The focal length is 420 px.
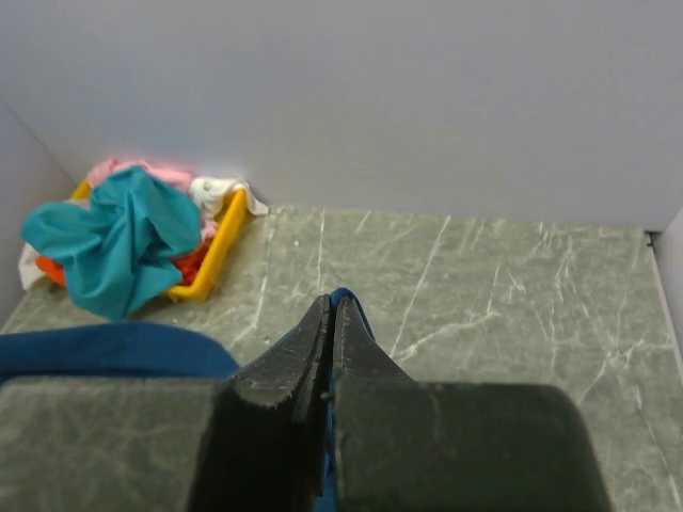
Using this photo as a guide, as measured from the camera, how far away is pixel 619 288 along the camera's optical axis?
65.5 centimetres

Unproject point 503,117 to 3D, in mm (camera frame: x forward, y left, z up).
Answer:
(597, -218, 195)

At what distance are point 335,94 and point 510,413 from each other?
642 mm

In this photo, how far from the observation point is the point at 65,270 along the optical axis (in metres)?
0.633

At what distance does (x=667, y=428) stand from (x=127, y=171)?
3.140ft

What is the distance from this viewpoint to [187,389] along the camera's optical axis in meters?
0.033

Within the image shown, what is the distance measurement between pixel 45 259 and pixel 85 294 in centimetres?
14.4

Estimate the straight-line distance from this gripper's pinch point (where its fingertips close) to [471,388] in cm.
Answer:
11.7

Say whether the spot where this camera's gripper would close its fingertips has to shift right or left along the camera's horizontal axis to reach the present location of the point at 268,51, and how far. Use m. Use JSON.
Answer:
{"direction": "left", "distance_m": 0.110}

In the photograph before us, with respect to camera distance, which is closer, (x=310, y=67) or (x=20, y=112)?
(x=310, y=67)

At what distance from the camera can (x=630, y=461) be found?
52.0 cm

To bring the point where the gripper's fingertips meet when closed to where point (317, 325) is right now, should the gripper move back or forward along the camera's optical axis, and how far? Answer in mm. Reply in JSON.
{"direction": "back", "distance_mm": 37}

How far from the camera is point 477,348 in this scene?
0.630 metres

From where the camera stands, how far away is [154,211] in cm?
66.5

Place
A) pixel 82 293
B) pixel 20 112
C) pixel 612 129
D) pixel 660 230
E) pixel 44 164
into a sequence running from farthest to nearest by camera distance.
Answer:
1. pixel 44 164
2. pixel 20 112
3. pixel 660 230
4. pixel 82 293
5. pixel 612 129

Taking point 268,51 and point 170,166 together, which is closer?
point 268,51

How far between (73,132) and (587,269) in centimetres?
97.4

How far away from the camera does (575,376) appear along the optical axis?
588 millimetres

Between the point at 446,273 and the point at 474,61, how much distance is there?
331 millimetres

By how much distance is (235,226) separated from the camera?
0.785 m

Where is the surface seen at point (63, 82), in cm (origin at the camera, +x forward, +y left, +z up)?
(70.9, 49.1, 29.3)

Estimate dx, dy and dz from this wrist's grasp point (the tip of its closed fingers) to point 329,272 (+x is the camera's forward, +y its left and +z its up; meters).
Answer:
(0.593, 0.032, -0.014)

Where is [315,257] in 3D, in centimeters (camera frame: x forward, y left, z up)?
(76.5, 6.4, -0.7)

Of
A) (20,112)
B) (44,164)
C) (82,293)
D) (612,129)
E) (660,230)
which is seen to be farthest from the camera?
(44,164)

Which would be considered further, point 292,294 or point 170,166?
point 170,166

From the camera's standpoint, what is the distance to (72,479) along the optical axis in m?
0.029

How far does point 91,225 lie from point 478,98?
60.6 centimetres
